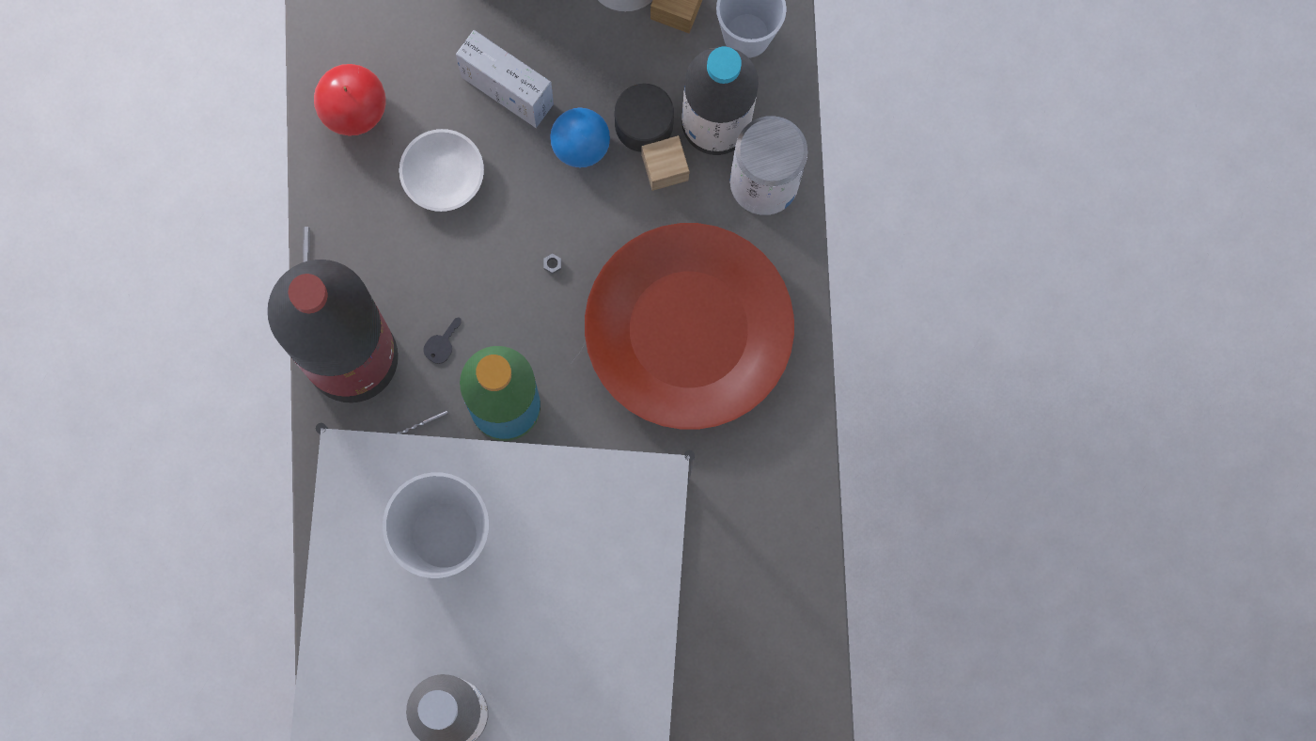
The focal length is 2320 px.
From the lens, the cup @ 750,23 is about 2.25 m away.
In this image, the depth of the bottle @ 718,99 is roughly 2.08 m.
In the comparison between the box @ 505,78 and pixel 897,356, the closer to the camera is the box @ 505,78.
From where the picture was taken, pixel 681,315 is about 2.20 m away.
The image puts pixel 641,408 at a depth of 2.17 m.
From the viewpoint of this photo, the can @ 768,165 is 2.11 m away.
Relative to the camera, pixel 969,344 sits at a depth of 3.01 m.
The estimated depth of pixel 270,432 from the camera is 2.98 m.
